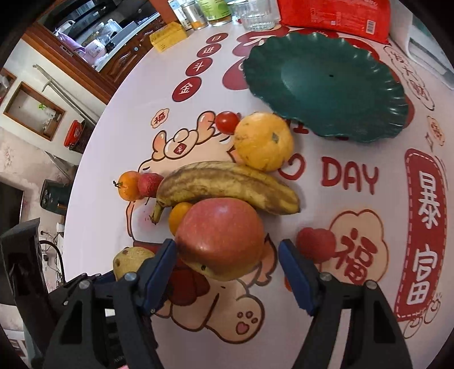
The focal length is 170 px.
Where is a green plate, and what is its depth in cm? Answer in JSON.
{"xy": [326, 85], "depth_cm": 16.6}
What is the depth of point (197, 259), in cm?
11.4
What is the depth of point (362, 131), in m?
0.134
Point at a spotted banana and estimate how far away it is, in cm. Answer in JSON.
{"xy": [227, 186], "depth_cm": 14.6}
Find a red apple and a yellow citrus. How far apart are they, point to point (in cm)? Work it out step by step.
Red apple: at (221, 237), depth ≈ 11.1 cm
Yellow citrus: at (263, 141), depth ≈ 12.8 cm
Difference across the image ≈ 7.6 cm
Depth difference = 12.8 − 11.1 = 1.7 cm
Straight-line distance = √(difference across the image² + depth difference²) = √(7.6² + 1.7²) = 7.8 cm
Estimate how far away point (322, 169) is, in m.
0.154
